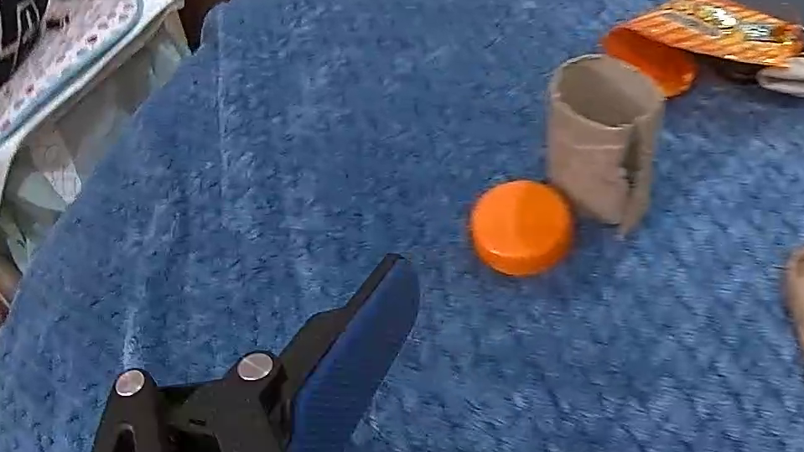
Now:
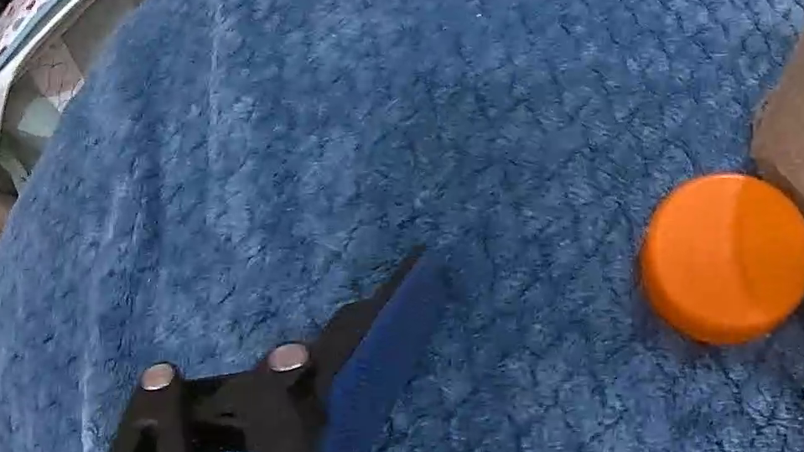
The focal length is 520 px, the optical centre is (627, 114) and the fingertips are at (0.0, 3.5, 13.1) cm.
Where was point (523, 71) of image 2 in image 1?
[414, 135]
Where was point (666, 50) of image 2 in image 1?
[501, 120]
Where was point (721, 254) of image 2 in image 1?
[510, 223]
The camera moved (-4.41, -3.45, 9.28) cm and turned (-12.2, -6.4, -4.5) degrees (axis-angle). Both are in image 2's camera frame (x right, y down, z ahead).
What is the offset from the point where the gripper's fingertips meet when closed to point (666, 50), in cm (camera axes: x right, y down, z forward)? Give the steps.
Same point in image 1: (501, 120)
Lens distortion: small
Corrected for the turn = (501, 120) rotated by (12.2, 6.4, 4.5) degrees = (563, 1)
Parallax in x = 563 - 666 = -103 px
Pixels from centre = 563 - 627 = -64 px
Depth = (focal length · move right - pixels from centre · move ahead) / parallax = (520 · (-4.41) - (-64) · 9.28) / (-103) = (-2293.2 - (-593.92)) / (-103) = -1699.28 / (-103) = 16.5 cm
Right of the camera = (x - centre x) · depth / focal length = (666 - 627) · 16.5 / 520 = 1.2 cm
Down from the camera = (y - centre y) · depth / focal length = (50 - 114) · 16.5 / 520 = -2.0 cm
From the fingertips = (right, down, depth) - fingertips = (1.2, -2.0, 16.5) - (0.0, 3.5, 13.1) = (1.2, -5.5, 3.4) cm
Between the fingers? no
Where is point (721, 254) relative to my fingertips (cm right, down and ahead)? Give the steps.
Same point in image 1: (510, 223)
Lens distortion: small
Corrected for the turn = (510, 223) rotated by (12.2, 6.4, 4.5) degrees = (568, 103)
Parallax in x = 568 - 721 = -153 px
Pixels from centre = 568 - 627 = -59 px
Depth = (focal length · move right - pixels from centre · move ahead) / parallax = (520 · (-4.41) - (-59) · 9.28) / (-153) = (-2293.2 - (-547.52)) / (-153) = -1745.68 / (-153) = 11.4 cm
Right of the camera = (x - centre x) · depth / focal length = (721 - 627) · 11.4 / 520 = 2.1 cm
Down from the camera = (y - centre y) · depth / focal length = (254 - 114) · 11.4 / 520 = 3.1 cm
From the fingertips = (right, down, depth) - fingertips = (2.1, 3.1, 11.4) - (0.0, 3.5, 13.1) = (2.1, -0.4, -1.7) cm
Between the fingers? maybe
